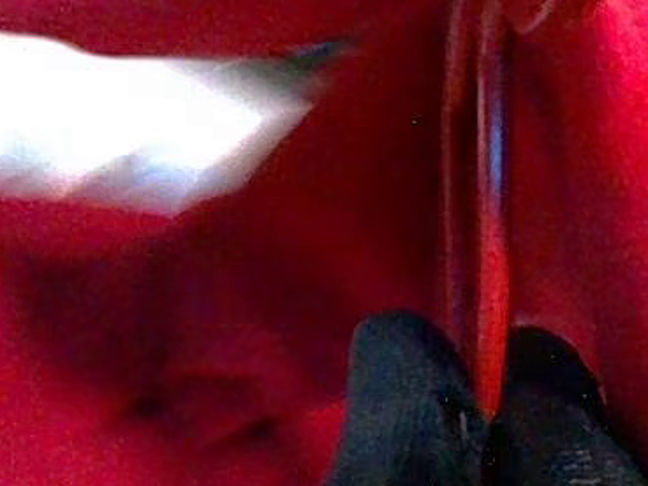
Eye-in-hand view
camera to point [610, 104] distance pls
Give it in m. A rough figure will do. Close to 0.07 m.
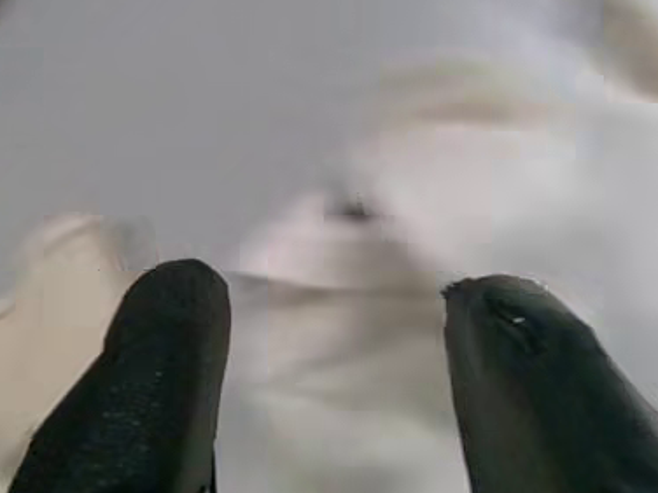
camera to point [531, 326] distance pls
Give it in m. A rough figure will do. Close to 0.08 m.
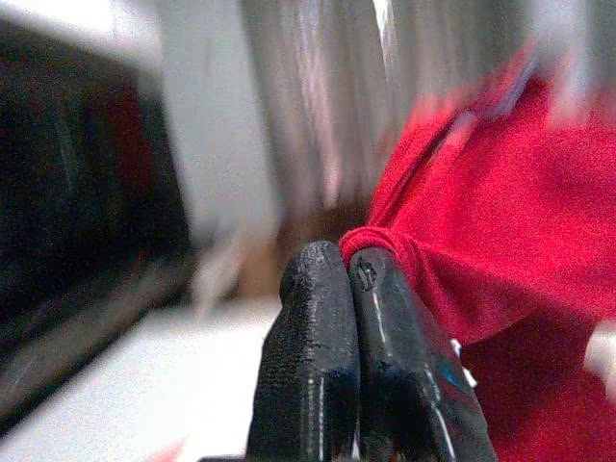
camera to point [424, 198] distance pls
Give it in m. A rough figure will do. Close to 0.12 m.
